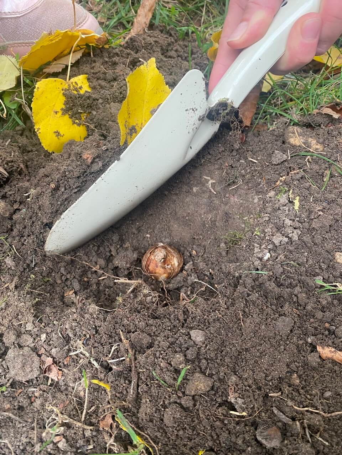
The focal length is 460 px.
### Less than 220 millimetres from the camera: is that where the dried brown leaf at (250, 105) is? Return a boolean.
False

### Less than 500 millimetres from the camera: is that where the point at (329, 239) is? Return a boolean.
True

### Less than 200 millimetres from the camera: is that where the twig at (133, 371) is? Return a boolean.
False

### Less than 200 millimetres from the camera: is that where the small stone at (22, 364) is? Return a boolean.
False

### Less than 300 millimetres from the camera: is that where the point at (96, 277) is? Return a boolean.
False

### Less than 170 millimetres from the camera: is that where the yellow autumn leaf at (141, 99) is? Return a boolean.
False

